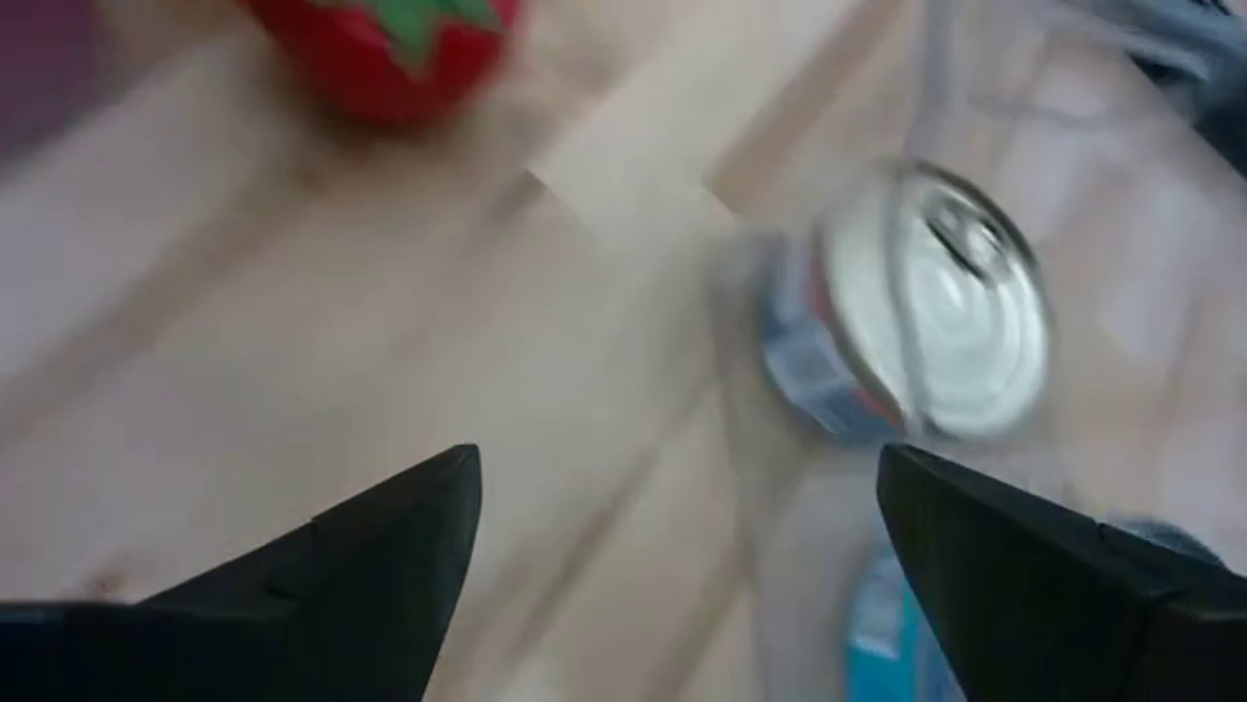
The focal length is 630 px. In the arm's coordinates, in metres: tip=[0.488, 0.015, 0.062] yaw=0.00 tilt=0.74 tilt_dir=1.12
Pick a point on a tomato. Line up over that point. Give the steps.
Tomato: at (396, 57)
Where the gripper would land: (568, 499)
Gap right in the image ≈ -0.056 m
Gap up in the image ≈ 0.093 m
Image right, in the arm's axes = (cos(yaw), sin(yaw)) = (cos(0.00), sin(0.00)) = (1.000, 0.000)
Image up, in the arm's axes = (-sin(yaw), cos(yaw)) = (0.000, 1.000)
Move = gap right × image right + gap up × image up = -0.056 × (1.000, 0.000) + 0.093 × (0.000, 1.000) = (-0.056, 0.093) m
Goal = tip + move = (0.488, 0.015) + (-0.056, 0.093) = (0.432, 0.108) m
Length of the move = √((-0.056)² + 0.093²) = 0.109 m
Lined up before the move (within 0.02 m)? 0.109 ≥ 0.02, so no
